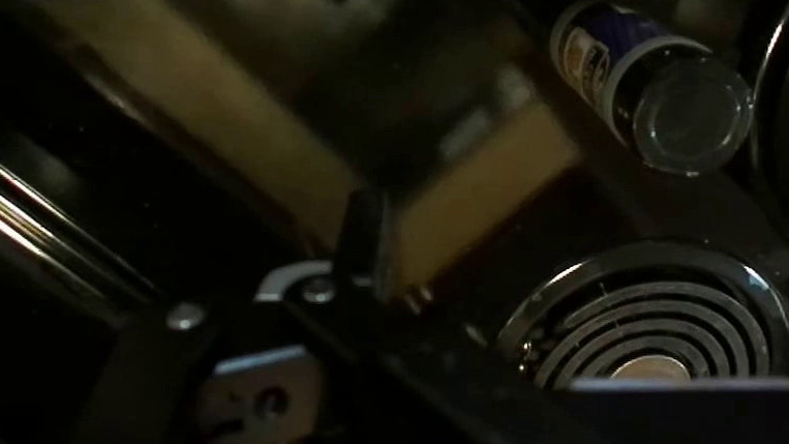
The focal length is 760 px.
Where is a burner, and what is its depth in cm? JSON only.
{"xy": [660, 312], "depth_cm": 41.8}
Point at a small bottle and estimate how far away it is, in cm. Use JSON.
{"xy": [669, 97], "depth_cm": 25.2}
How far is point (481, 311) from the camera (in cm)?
41.1
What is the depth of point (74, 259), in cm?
35.2
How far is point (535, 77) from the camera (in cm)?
36.4
